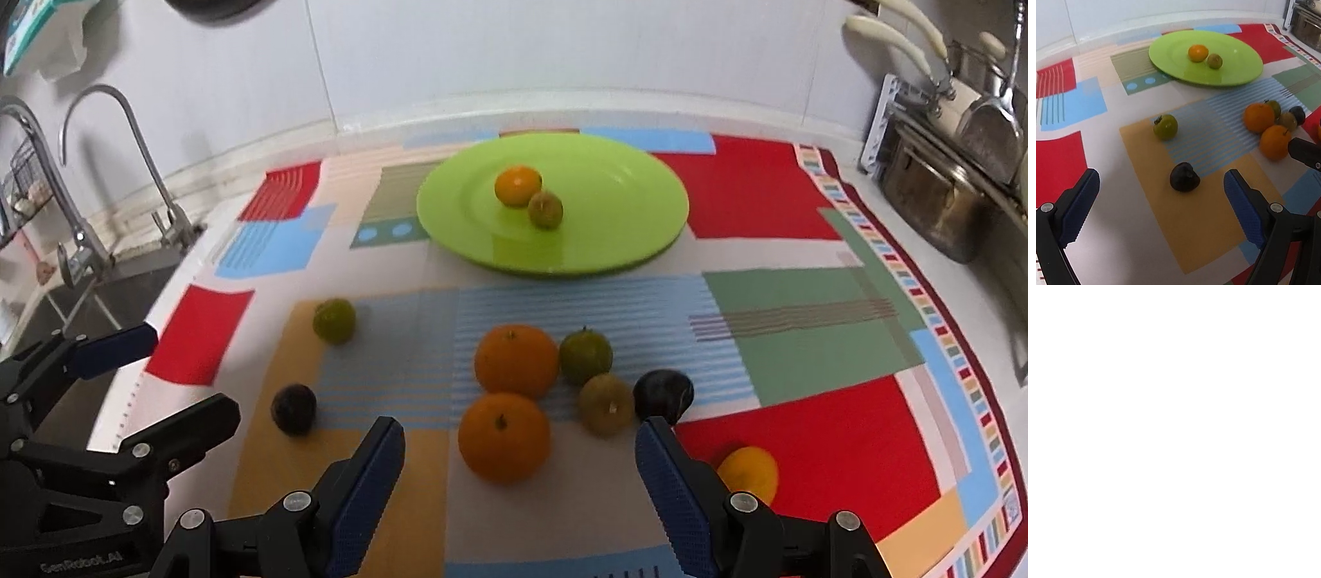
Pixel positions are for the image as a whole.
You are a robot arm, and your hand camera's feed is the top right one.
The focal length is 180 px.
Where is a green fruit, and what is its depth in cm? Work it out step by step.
Location: (1165, 126)
Edges: (1159, 115), (1171, 139)
Size in the image = √((1171 − 1159)² + (139 − 115)²) = 27 px
True size ≈ 2.9 cm
Depth = focal length × true size / size in the image = 180 × 2.9 / 27 = 19.3 cm
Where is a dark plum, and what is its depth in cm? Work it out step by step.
Location: (1184, 181)
Edges: (1171, 186), (1194, 171)
Size in the image = √((1194 − 1171)² + (186 − 171)²) = 27 px
True size ≈ 2.5 cm
Depth = focal length × true size / size in the image = 180 × 2.5 / 27 = 16.7 cm
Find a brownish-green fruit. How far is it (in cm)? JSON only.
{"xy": [1214, 60], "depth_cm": 27.8}
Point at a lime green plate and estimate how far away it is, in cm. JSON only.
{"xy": [1239, 73], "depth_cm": 27.5}
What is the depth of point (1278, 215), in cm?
6.0
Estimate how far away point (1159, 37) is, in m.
0.35
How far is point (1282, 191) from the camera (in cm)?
15.4
